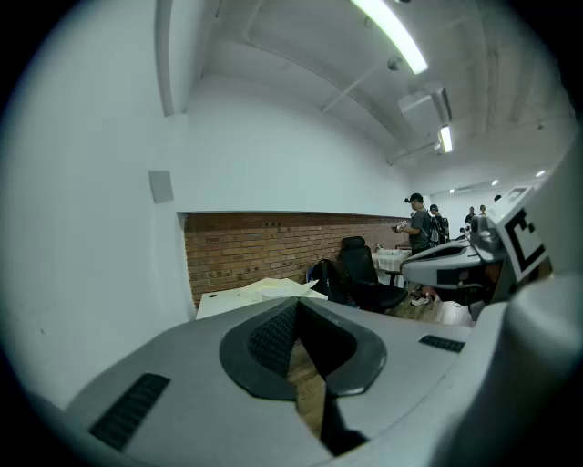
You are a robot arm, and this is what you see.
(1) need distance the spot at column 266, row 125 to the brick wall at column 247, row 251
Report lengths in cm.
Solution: It's about 129.7 cm.
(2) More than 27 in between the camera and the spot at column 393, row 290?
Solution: yep
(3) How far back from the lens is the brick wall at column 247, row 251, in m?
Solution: The depth is 1.220 m.
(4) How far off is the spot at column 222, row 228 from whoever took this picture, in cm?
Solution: 112.8 cm, roughly.
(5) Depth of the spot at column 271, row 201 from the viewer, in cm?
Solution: Roughly 121.6 cm from the viewpoint.
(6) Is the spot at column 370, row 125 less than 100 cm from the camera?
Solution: nope
